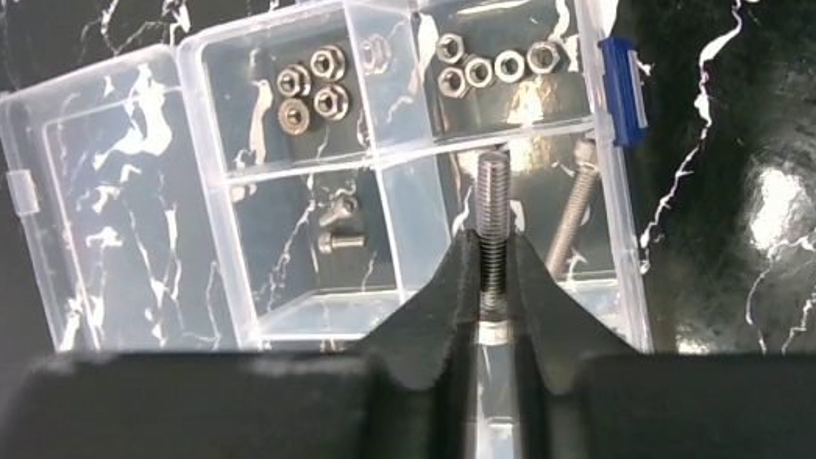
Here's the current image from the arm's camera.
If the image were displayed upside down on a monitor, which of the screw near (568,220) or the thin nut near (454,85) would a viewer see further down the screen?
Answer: the thin nut
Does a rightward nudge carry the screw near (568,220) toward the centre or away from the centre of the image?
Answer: away from the centre
